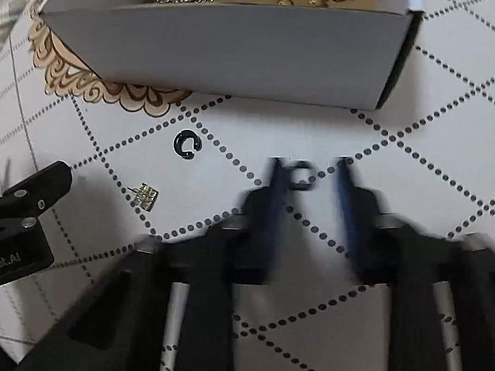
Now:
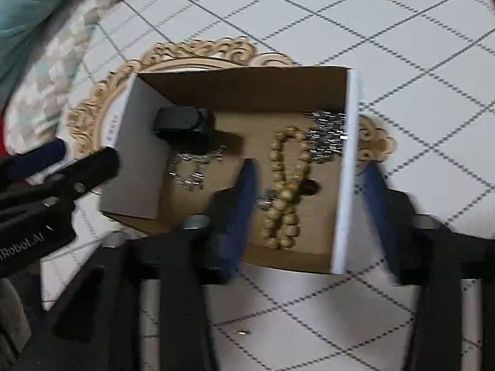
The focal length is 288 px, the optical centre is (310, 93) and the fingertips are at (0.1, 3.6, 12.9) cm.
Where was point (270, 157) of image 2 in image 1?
out of view
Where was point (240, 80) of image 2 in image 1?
out of view
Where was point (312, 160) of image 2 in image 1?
out of view
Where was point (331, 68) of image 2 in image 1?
out of view
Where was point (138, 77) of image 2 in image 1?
out of view
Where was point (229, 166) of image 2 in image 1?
[219, 5]
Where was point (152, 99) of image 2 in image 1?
out of view
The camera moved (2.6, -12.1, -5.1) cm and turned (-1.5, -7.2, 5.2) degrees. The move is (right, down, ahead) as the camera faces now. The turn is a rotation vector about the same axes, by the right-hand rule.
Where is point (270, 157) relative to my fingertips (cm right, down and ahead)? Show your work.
Match in image 1: out of view, so can't triangulate
Depth by eye ≈ 22.5 cm
Right of the camera ≈ -3.2 cm
Down from the camera ≈ 5.2 cm
Offset = (right, down, depth) − fingertips = (-3.2, 5.2, 22.5) − (0.1, 3.6, 12.9) = (-3.3, 1.6, 9.6) cm
Would the fingertips close on that exact spot? no
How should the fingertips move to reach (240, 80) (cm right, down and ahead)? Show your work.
Match in image 1: out of view, so can't triangulate
Depth by eye ≈ 20.2 cm
Right of the camera = (x − centre x) × depth ÷ focal length = (240 − 310) × 20.2 ÷ 288 = -4.9 cm
Down from the camera = (y − centre y) × depth ÷ focal length = (80 − 93) × 20.2 ÷ 288 = -0.9 cm
Offset = (right, down, depth) − fingertips = (-4.9, -0.9, 20.2) − (0.1, 3.6, 12.9) = (-5.0, -4.5, 7.3) cm
Would the fingertips close on that exact spot? no
